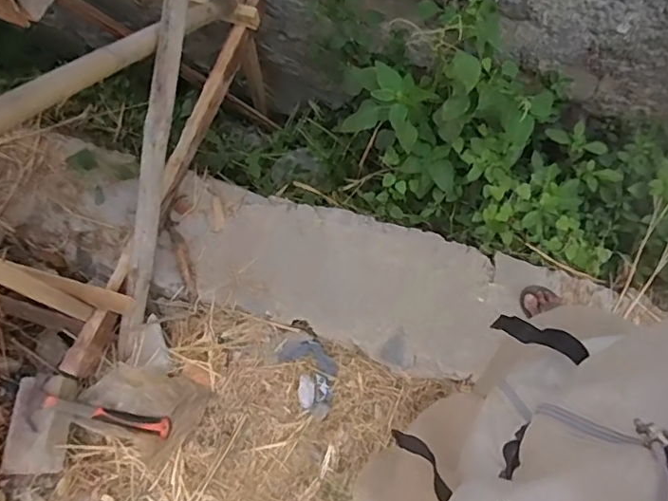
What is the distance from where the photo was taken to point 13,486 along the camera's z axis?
1358mm

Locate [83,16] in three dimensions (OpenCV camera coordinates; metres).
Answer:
(-0.974, -0.916, 2.060)

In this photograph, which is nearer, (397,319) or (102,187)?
(397,319)

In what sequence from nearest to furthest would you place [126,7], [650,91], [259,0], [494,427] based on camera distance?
[494,427], [650,91], [259,0], [126,7]

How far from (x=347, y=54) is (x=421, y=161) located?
51.1cm

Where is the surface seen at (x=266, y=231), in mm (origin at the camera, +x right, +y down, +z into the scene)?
(-190, -58, 1512)

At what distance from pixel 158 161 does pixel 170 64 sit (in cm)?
24.0

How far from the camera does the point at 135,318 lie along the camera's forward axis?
4.765 ft

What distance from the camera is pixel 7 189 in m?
1.630

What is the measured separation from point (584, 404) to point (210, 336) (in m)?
1.244

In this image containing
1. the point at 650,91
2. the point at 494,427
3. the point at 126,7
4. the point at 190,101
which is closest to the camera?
the point at 494,427

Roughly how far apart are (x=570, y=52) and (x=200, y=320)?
1.328 m

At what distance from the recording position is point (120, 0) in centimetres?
203.1

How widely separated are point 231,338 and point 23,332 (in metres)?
0.534

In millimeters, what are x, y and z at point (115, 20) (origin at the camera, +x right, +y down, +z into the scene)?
(-857, -906, 2066)

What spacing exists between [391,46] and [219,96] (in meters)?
0.607

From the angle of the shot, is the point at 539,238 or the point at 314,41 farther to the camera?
the point at 314,41

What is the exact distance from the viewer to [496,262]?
4.869 ft

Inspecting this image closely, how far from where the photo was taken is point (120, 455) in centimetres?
139.4

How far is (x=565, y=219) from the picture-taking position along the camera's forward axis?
154.1cm

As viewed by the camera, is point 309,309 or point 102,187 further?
point 102,187

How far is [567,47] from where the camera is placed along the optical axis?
4.961 feet

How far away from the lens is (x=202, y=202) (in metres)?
1.545
